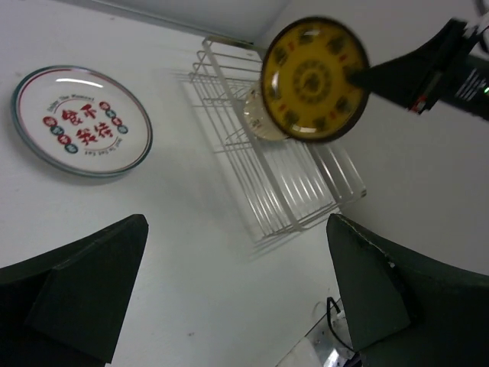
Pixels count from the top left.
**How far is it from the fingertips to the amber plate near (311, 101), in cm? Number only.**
27.3

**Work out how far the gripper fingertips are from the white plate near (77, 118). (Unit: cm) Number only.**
36.0

